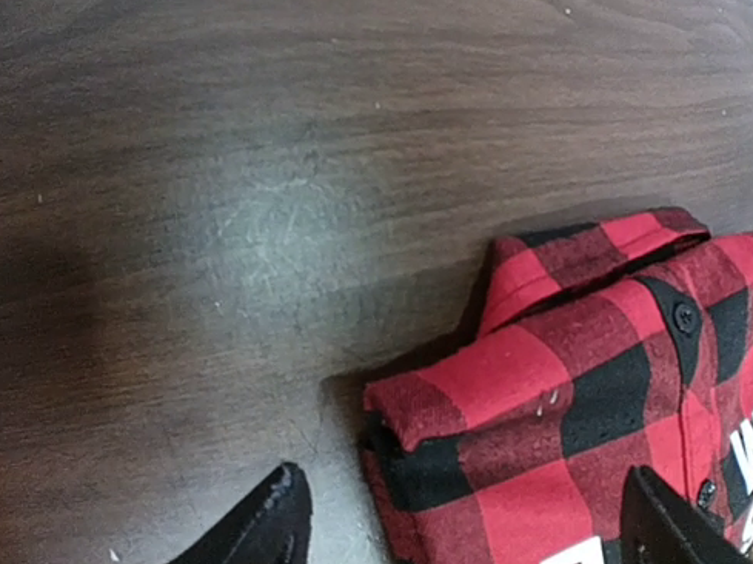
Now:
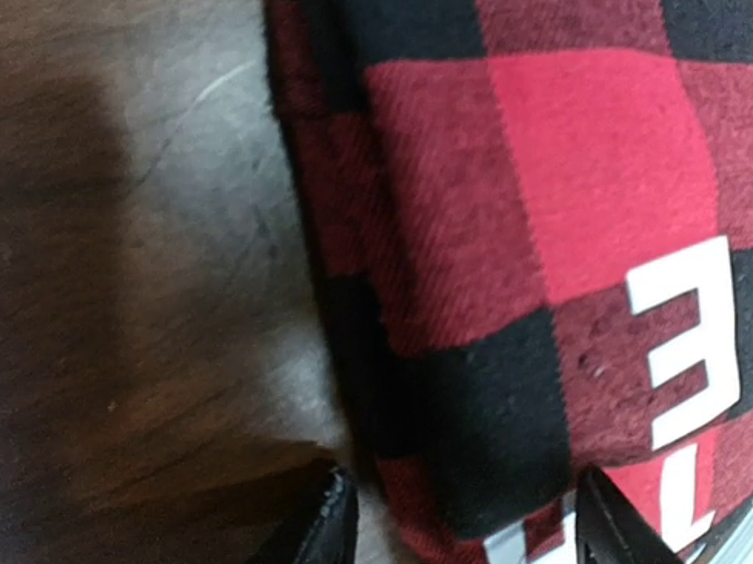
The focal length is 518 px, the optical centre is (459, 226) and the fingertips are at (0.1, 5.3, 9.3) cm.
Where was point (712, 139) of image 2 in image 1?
[587, 494]
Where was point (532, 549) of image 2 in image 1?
out of view
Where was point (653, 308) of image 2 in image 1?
out of view
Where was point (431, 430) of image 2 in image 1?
out of view
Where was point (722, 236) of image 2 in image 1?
[596, 536]
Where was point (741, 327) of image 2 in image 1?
out of view
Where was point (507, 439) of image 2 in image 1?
out of view
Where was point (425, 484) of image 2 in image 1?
out of view
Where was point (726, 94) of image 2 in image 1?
[600, 462]
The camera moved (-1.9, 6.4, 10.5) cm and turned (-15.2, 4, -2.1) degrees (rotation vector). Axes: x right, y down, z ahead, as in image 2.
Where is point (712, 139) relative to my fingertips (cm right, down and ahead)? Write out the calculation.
Match in image 1: (587, 494)
Lens distortion: too large to triangulate
Estimated depth ≈ 8.8 cm
Right of the camera ≈ 4.7 cm
Down from the camera ≈ -1.6 cm
From the fingertips = (right, down, depth) − fingertips = (4.7, -1.6, 8.8) − (0.1, 5.3, 9.3) = (4.6, -6.9, -0.5) cm
Would the fingertips close on that exact spot? no
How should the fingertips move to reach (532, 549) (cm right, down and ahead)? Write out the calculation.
Match in image 1: out of view, so can't triangulate
Estimated depth ≈ 8.9 cm
Right of the camera ≈ 1.4 cm
Down from the camera ≈ 6.4 cm
From the fingertips = (right, down, depth) − fingertips = (1.4, 6.4, 8.9) − (0.1, 5.3, 9.3) = (1.3, 1.1, -0.4) cm
Would the fingertips close on that exact spot? yes
